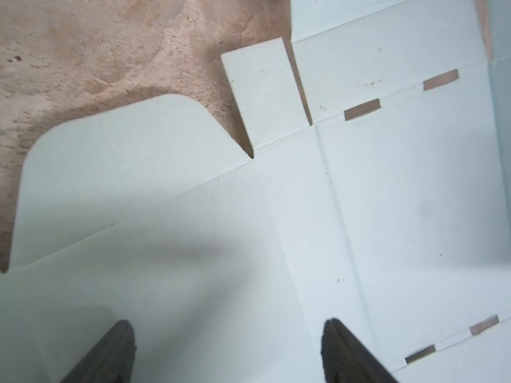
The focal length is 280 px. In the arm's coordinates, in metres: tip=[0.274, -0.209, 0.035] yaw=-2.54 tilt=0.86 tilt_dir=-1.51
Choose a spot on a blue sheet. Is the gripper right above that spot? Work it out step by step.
Blue sheet: pixel (402, 190)
Spot straight below the gripper: (194, 319)
Error right in the picture: about 0.104 m
Error up in the picture: about 0.054 m
Picture right, in the arm's axes = (cos(yaw), sin(yaw)) = (cos(-2.54), sin(-2.54)) = (-0.824, -0.566)
Picture up, in the arm's axes = (-sin(yaw), cos(yaw)) = (0.566, -0.824)
Move = error right * picture right + error up * picture up = 0.104 * (-0.824, -0.566) + 0.054 * (0.566, -0.824) = (-0.055, -0.103) m
Target = tip + move = (0.274, -0.209) + (-0.055, -0.103) = (0.219, -0.312) m
Length of the move = sqrt((-0.055)^2 + (-0.103)^2) = 0.117 m
Lined up (within 0.02 m)? 0.117 >= 0.02, so no
